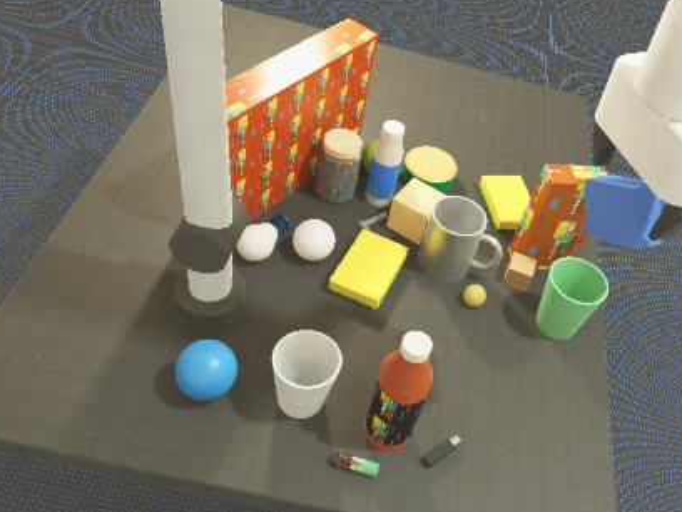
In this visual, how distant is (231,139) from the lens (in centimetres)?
88.5

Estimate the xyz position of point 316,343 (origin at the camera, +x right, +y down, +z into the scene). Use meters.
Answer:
(-0.026, 0.100, 0.835)

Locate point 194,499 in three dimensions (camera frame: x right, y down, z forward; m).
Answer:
(-0.284, 0.479, 1.489)

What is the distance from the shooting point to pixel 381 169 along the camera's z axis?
1042mm

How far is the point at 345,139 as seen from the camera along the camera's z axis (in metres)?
1.030

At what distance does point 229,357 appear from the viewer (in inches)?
32.46

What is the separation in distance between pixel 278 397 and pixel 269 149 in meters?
0.330

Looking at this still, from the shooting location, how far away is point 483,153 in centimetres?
121.8

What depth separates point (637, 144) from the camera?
0.580 m

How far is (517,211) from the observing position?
108.9 cm

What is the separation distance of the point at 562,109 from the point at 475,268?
51.0 cm

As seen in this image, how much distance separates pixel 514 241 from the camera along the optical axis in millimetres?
1046

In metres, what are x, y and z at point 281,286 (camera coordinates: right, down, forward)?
(-0.077, 0.040, 0.970)

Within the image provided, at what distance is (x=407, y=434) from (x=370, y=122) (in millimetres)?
602

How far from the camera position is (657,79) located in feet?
1.733
